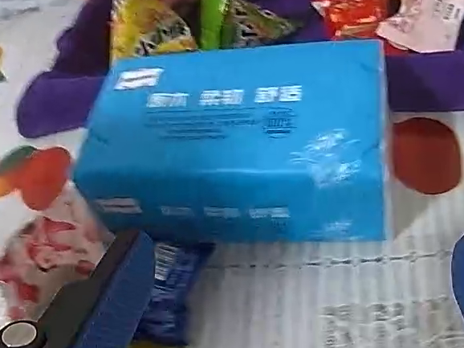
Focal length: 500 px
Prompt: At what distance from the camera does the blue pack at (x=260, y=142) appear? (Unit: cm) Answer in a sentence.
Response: The blue pack at (x=260, y=142) lies at roughly 21.5 cm from the camera.

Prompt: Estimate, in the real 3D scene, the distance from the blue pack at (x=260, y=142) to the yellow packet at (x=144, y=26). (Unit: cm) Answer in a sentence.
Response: The segment joining the blue pack at (x=260, y=142) and the yellow packet at (x=144, y=26) has a length of 15.4 cm.

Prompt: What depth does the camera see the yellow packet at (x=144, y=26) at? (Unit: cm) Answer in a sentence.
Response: Looking through the camera, the yellow packet at (x=144, y=26) is about 31.9 cm away.

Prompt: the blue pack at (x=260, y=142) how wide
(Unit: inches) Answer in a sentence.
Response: The width across the blue pack at (x=260, y=142) works out to 3.9 in.

